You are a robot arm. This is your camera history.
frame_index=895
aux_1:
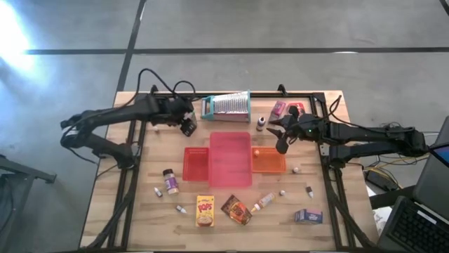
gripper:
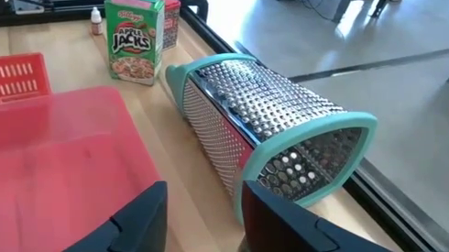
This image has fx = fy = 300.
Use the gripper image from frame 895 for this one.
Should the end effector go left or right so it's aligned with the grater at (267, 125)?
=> right
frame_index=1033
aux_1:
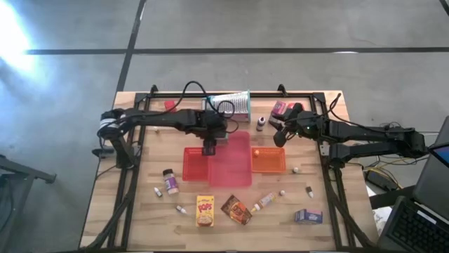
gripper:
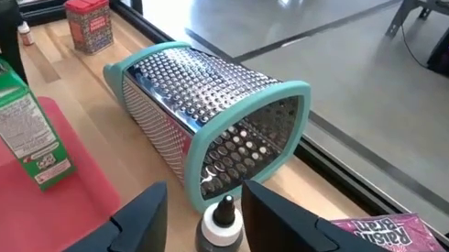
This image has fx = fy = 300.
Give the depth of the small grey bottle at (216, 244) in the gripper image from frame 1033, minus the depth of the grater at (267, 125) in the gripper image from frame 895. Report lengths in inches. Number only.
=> -2.2
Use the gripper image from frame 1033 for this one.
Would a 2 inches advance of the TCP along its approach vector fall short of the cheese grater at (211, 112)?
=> Yes.
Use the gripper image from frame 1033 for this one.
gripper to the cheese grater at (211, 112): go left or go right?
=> right
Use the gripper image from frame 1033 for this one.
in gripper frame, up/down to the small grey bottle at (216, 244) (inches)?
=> 3.2 down
